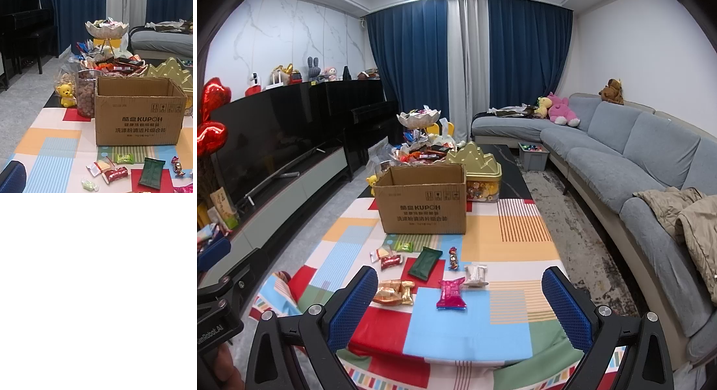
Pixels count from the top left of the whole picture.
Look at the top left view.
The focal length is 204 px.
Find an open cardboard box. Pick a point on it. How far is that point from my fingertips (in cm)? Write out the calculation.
Where the fingertips would meet: at (109, 157), depth ~ 13.1 cm
Open cardboard box: at (140, 120), depth ~ 51.4 cm
Forward = object depth - fingertip depth = 51.4 - 13.1 = 38.3 cm
Right of the fingertips ~ 7.9 cm
Down from the fingertips ~ 0.4 cm
Distance = sqrt(forward**2 + right**2 + down**2) = sqrt(38.3**2 + 7.9**2 + 0.4**2) = 39.1 cm
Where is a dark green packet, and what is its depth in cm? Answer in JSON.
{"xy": [152, 172], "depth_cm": 45.8}
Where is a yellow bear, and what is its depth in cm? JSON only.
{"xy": [66, 95], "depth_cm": 73.8}
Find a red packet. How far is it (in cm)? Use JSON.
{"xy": [114, 174], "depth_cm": 44.6}
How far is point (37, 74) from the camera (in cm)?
227.9
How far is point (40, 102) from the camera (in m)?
1.666
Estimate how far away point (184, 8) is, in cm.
262.9
